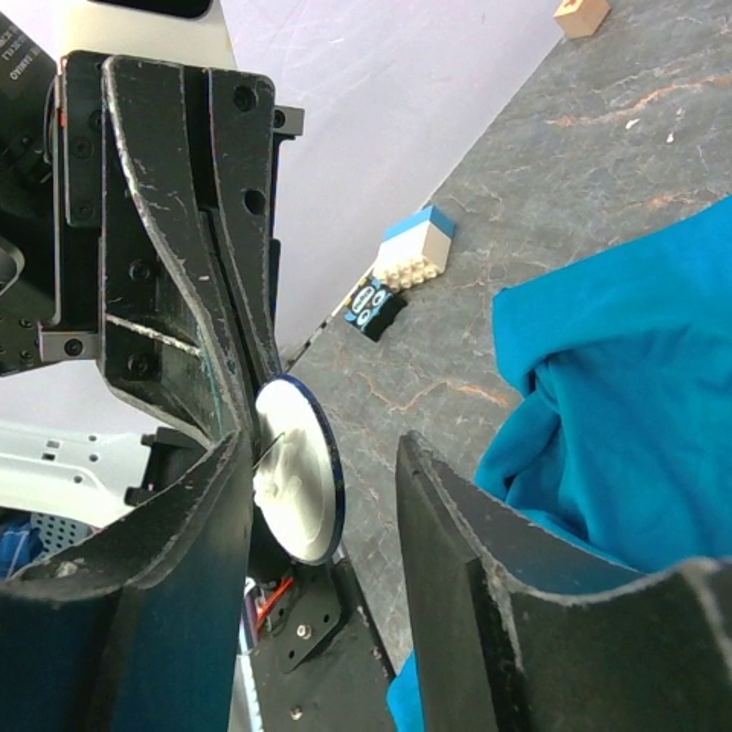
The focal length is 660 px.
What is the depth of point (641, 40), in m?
0.536
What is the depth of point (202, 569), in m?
0.086
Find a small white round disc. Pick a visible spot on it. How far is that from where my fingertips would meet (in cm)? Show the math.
Where the fingertips would meet: at (323, 442), depth ≈ 15.0 cm
Small white round disc: at (299, 468), depth ≈ 14.5 cm
Ahead = object depth − fingertip depth = 14.5 − 15.0 = -0.5 cm
Right of the fingertips ≈ -0.5 cm
Down from the fingertips ≈ 0.5 cm
Distance = √(ahead² + right² + down²) = √((-0.5)² + (-0.5)² + 0.5²) = 0.9 cm
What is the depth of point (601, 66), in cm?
56.3
